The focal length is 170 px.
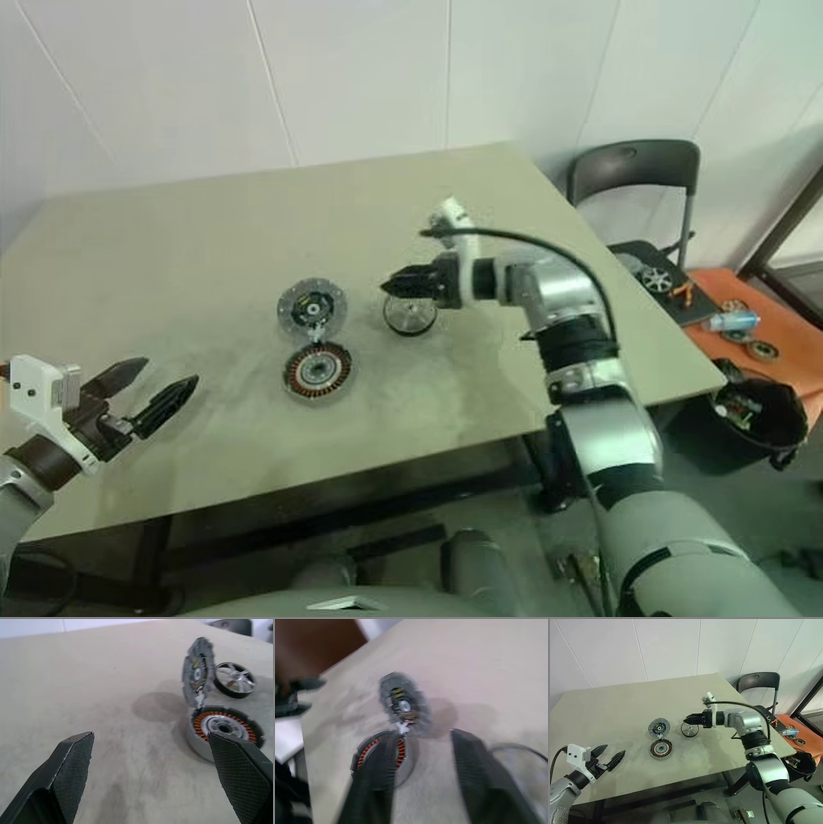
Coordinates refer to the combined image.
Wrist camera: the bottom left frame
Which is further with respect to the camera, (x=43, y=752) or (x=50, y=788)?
(x=43, y=752)

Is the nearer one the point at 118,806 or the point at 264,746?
the point at 118,806

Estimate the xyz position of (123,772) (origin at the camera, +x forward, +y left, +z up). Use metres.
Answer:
(0.186, 0.014, -0.055)

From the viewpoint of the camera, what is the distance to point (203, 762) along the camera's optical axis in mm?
198

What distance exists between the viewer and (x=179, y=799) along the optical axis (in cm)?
16.5

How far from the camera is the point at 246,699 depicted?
0.302 meters

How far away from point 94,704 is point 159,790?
172 millimetres

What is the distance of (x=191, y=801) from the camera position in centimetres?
16.4

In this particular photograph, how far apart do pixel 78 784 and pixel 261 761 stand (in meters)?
0.079

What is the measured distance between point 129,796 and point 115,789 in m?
0.017

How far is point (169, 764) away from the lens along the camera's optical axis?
19.5cm

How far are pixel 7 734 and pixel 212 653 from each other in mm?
306

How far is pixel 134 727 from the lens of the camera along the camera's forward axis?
0.784 feet

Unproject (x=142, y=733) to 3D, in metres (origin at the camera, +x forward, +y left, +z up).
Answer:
(0.231, -0.009, -0.014)

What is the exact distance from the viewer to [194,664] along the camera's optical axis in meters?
0.209

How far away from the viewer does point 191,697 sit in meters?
0.213

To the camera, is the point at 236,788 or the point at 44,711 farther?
the point at 44,711
